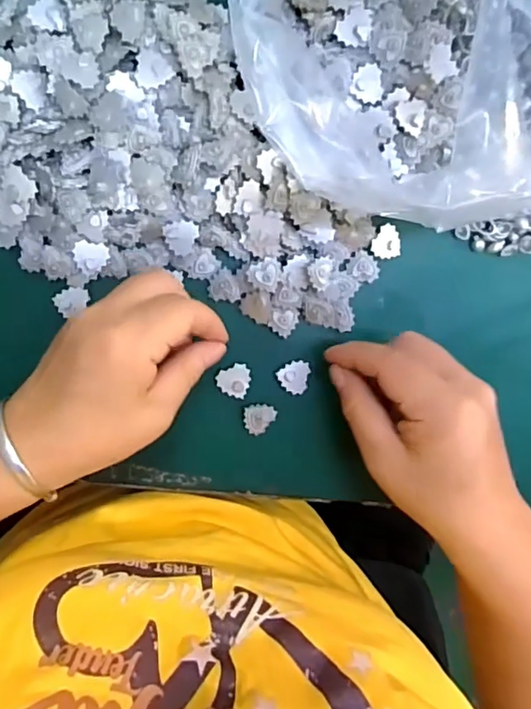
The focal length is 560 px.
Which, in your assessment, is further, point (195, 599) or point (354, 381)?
point (354, 381)

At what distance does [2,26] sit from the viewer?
28.7 cm

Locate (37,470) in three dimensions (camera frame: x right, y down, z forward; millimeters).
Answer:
(-105, 53, 250)

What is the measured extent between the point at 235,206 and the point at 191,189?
1.02 inches

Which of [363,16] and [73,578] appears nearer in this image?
[73,578]

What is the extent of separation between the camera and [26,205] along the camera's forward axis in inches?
11.61

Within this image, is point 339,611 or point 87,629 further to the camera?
point 339,611

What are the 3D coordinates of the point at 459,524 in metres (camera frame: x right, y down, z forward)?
(0.093, 0.081, 0.281)

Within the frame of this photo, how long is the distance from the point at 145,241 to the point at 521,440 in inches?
10.32

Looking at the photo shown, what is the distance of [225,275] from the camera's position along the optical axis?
0.322 meters

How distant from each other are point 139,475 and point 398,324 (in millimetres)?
183

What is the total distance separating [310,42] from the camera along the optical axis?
0.956ft

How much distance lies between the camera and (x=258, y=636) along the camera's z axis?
0.817 ft

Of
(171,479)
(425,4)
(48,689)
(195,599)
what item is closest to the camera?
(48,689)

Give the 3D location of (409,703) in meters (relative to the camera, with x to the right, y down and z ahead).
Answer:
(0.058, 0.141, 0.237)

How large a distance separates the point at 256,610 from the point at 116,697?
0.226 feet

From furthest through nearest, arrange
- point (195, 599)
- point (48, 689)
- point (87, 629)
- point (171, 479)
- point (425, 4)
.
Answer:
point (171, 479), point (425, 4), point (195, 599), point (87, 629), point (48, 689)

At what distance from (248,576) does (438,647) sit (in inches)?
9.38

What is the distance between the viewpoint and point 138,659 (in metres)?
0.226

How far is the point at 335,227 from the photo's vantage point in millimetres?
321

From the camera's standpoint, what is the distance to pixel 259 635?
250 millimetres

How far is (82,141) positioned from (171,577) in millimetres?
224

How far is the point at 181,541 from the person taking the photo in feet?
0.995
